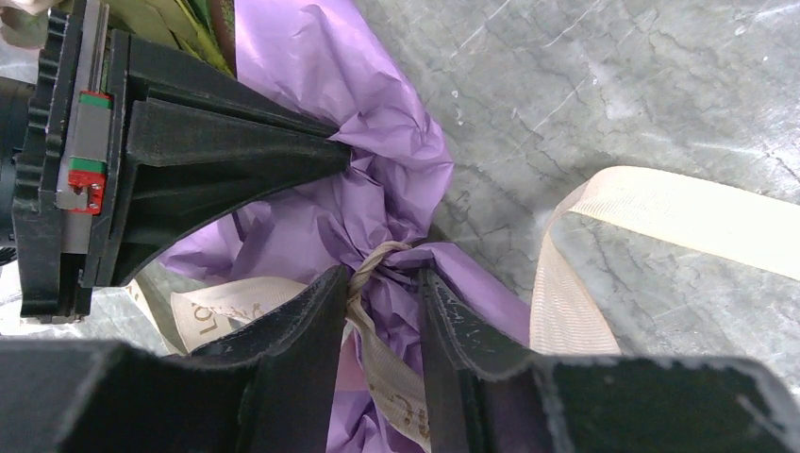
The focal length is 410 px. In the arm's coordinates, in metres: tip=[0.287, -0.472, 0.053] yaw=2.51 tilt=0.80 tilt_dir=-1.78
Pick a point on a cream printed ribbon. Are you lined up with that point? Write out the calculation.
Cream printed ribbon: at (359, 282)
Going straight down, the gripper lands at: (382, 276)
Error right in the picture ≈ -0.007 m
Error up in the picture ≈ -0.001 m
Picture right, in the arm's axes = (cos(yaw), sin(yaw)) = (cos(2.51), sin(2.51)) = (-0.807, 0.590)
Picture up, in the arm's axes = (-sin(yaw), cos(yaw)) = (-0.590, -0.807)
Move = error right × picture right + error up × picture up = -0.007 × (-0.807, 0.590) + (-0.001) × (-0.590, -0.807) = (0.006, -0.003) m
Goal = tip + move = (0.287, -0.472) + (0.006, -0.003) = (0.293, -0.475) m
Length of the move = √(0.006² + (-0.003)²) = 0.007 m
Lined up (within 0.02 m)? 0.007 < 0.02, so yes
